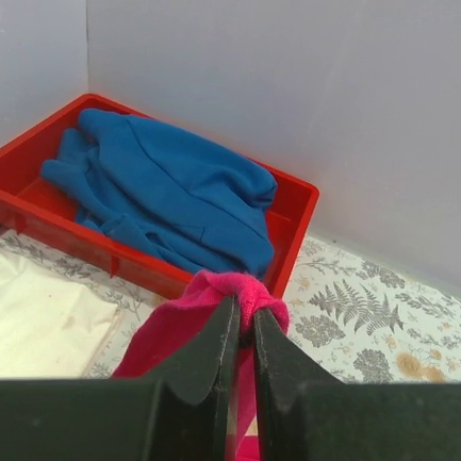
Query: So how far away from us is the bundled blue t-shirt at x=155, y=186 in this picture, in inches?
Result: ~23.2 inches
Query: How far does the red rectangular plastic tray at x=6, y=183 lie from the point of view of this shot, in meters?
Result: ~0.577 meters
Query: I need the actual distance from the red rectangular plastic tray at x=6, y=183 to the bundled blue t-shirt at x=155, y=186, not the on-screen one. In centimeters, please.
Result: ~20.7 centimeters
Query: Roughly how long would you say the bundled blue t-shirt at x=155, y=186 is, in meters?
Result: ~0.348 meters
